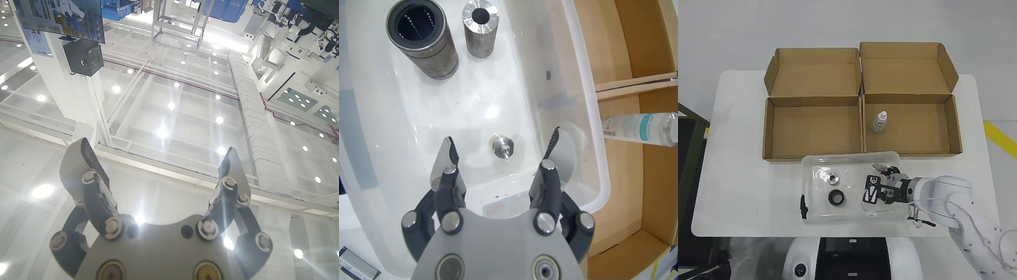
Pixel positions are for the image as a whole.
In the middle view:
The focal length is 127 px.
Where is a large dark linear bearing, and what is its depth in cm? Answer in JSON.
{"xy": [423, 45], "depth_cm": 10.4}
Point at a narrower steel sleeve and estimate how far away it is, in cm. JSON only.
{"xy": [481, 31], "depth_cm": 12.9}
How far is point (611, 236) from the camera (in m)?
0.238
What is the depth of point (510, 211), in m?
0.198
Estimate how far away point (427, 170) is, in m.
0.176
